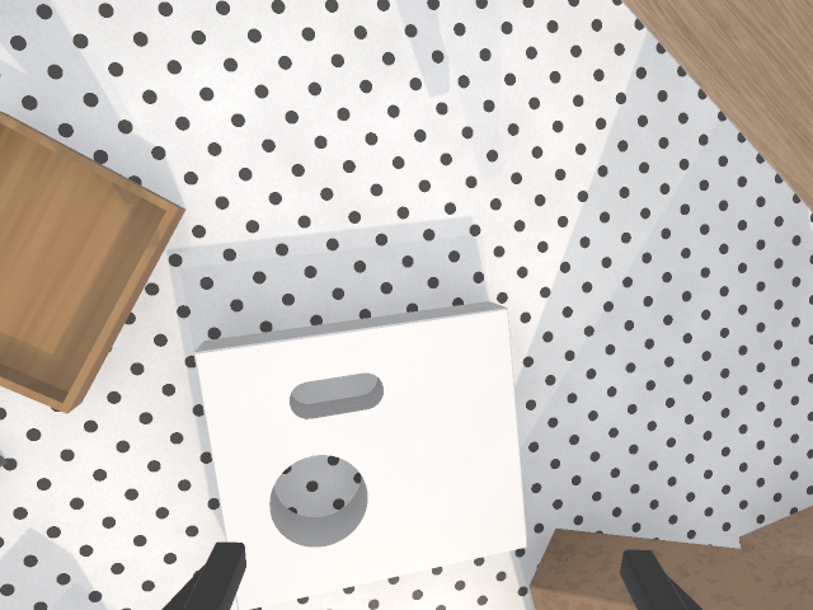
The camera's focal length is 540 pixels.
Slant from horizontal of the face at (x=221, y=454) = 0 deg
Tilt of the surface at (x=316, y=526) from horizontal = 90 deg
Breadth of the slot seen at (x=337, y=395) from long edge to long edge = 1 centimeter
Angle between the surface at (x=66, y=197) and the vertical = 90 deg
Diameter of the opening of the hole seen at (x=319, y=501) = 3 centimeters
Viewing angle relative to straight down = 13 deg
